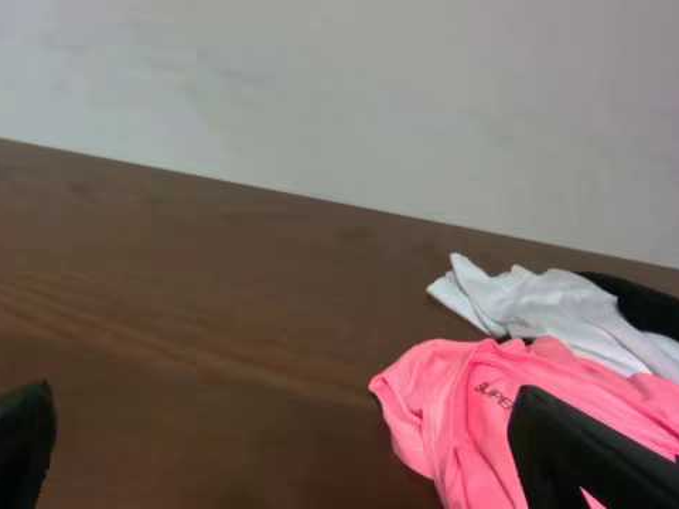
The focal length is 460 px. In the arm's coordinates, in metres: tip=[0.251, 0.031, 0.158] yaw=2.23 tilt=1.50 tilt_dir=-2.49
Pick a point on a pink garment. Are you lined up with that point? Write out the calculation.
Pink garment: pixel (446, 390)
Going straight down, the gripper lands: below the picture
Error right in the picture ≈ 0.115 m
Error up in the picture ≈ 0.148 m
Picture right, in the arm's axes = (cos(yaw), sin(yaw)) = (cos(2.23), sin(2.23)) = (-0.612, 0.790)
Picture up, in the arm's axes = (-sin(yaw), cos(yaw)) = (-0.790, -0.612)
Move = error right × picture right + error up × picture up = 0.115 × (-0.612, 0.790) + 0.148 × (-0.790, -0.612) = (-0.187, 0.000) m
New position = tip + move = (0.251, 0.031) + (-0.187, 0.000) = (0.064, 0.031) m
Length of the move = √((-0.187)² + 0.000²) = 0.187 m
Lined up (within 0.02 m)? 0.187 ≥ 0.02, so no
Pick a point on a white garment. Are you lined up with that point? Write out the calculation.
White garment: pixel (521, 304)
Going straight down, the gripper lands: below the picture
Error right in the picture ≈ 0.229 m
Error up in the picture ≈ 0.278 m
Picture right, in the arm's axes = (cos(yaw), sin(yaw)) = (cos(2.23), sin(2.23)) = (-0.612, 0.790)
Picture up, in the arm's axes = (-sin(yaw), cos(yaw)) = (-0.790, -0.612)
Move = error right × picture right + error up × picture up = 0.229 × (-0.612, 0.790) + 0.278 × (-0.790, -0.612) = (-0.360, 0.011) m
New position = tip + move = (0.251, 0.031) + (-0.360, 0.011) = (-0.109, 0.042) m
Length of the move = √((-0.360)² + 0.011²) = 0.360 m
Lined up (within 0.02 m)? 0.360 ≥ 0.02, so no
